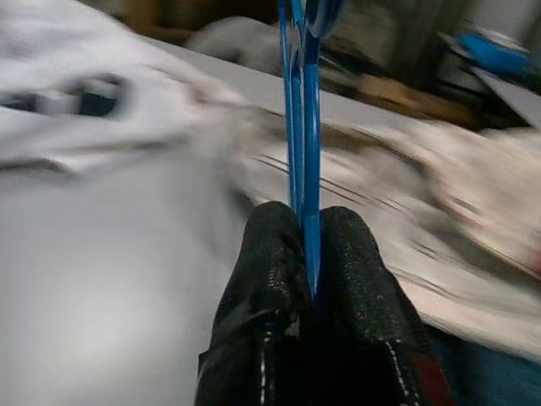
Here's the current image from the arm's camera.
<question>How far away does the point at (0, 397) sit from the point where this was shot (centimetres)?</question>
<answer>Around 19.1 cm.</answer>
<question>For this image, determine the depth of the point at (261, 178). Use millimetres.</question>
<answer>Estimated at 333 mm.</answer>
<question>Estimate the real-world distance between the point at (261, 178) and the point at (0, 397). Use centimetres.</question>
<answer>21.8 cm or so.</answer>
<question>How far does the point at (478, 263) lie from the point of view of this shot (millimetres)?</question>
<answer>Roughly 288 mm from the viewpoint.</answer>
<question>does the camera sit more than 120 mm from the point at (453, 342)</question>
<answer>yes</answer>
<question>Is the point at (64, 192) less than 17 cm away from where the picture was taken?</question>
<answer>no</answer>
